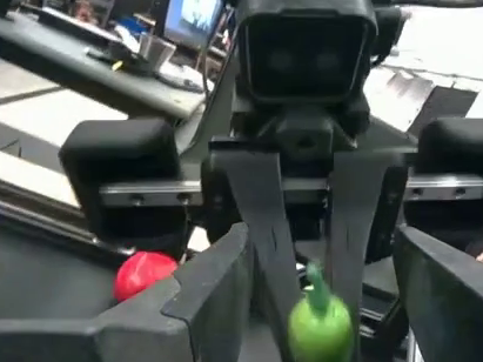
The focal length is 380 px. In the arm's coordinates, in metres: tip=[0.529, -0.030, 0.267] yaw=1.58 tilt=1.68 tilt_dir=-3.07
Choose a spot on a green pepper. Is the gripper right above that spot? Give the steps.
Green pepper: pixel (322, 337)
Going straight down, the gripper lands at: (287, 308)
Error right in the picture ≈ 0.006 m
Error up in the picture ≈ -0.019 m
Picture right, in the arm's axes = (cos(yaw), sin(yaw)) = (cos(1.58), sin(1.58)) = (-0.009, 1.000)
Picture up, in the arm's axes = (-sin(yaw), cos(yaw)) = (-1.000, -0.009)
Move = error right × picture right + error up × picture up = 0.006 × (-0.009, 1.000) + (-0.019) × (-1.000, -0.009) = (0.019, 0.006) m
Target = tip + move = (0.529, -0.030) + (0.019, 0.006) = (0.548, -0.024) m
Length of the move = √(0.019² + 0.006²) = 0.01992 m
Lined up (within 0.02 m)? 0.01992 < 0.02, so yes
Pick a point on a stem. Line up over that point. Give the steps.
Stem: pixel (319, 295)
Going straight down, the gripper lands at: (287, 308)
Error right in the picture ≈ 0.002 m
Error up in the picture ≈ -0.015 m, ignoring height (the point only appears above the landing spot because of the viewpoint)
Picture right, in the arm's axes = (cos(yaw), sin(yaw)) = (cos(1.58), sin(1.58)) = (-0.009, 1.000)
Picture up, in the arm's axes = (-sin(yaw), cos(yaw)) = (-1.000, -0.009)
Move = error right × picture right + error up × picture up = 0.002 × (-0.009, 1.000) + (-0.015) × (-1.000, -0.009) = (0.015, 0.002) m
Target = tip + move = (0.529, -0.030) + (0.015, 0.002) = (0.544, -0.028) m
Length of the move = √(0.015² + 0.002²) = 0.015 m
Already lined up (within 0.02 m)? 0.015 < 0.02, so yes
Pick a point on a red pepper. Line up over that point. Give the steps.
Red pepper: pixel (147, 267)
Going straight down, the gripper lands at: (287, 308)
Error right in the picture ≈ -0.083 m
Error up in the picture ≈ 0.271 m
Picture right, in the arm's axes = (cos(yaw), sin(yaw)) = (cos(1.58), sin(1.58)) = (-0.009, 1.000)
Picture up, in the arm's axes = (-sin(yaw), cos(yaw)) = (-1.000, -0.009)
Move = error right × picture right + error up × picture up = -0.083 × (-0.009, 1.000) + 0.271 × (-1.000, -0.009) = (-0.270, -0.085) m
Target = tip + move = (0.529, -0.030) + (-0.270, -0.085) = (0.259, -0.115) m
Length of the move = √((-0.270)² + (-0.085)²) = 0.283 m
Already lined up (within 0.02 m)? 0.283 ≥ 0.02, so no
